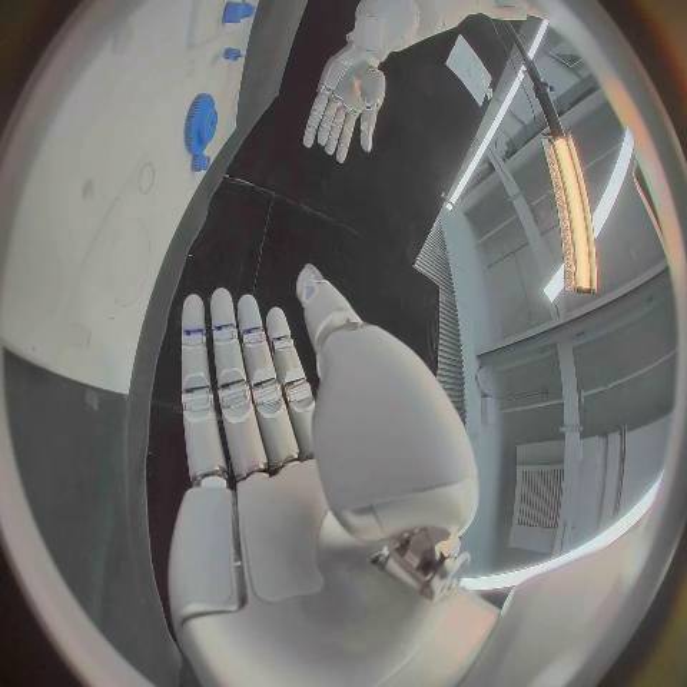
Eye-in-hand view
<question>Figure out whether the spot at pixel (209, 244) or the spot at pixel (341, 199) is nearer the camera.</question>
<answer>spot at pixel (209, 244)</answer>
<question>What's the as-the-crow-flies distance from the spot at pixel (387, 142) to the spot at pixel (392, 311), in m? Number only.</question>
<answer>0.719</answer>
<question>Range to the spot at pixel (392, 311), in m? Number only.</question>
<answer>1.050</answer>
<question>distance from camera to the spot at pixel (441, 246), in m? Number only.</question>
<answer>1.738</answer>
